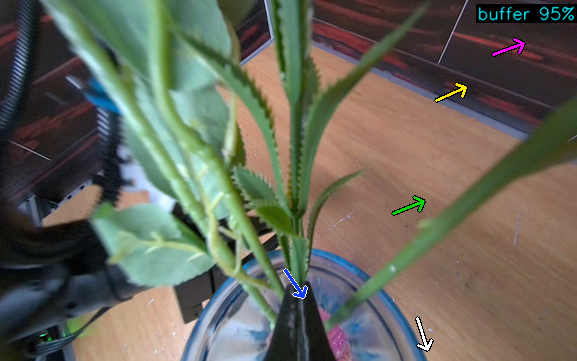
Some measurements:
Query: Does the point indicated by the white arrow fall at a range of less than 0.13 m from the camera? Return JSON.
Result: {"estimate": false}
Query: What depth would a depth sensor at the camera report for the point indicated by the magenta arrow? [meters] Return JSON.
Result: {"estimate_m": 0.285}
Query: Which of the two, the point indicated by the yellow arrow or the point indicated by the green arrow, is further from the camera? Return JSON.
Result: {"estimate": "point indicated by the yellow arrow"}
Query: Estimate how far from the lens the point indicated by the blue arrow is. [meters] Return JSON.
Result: {"estimate_m": 0.079}
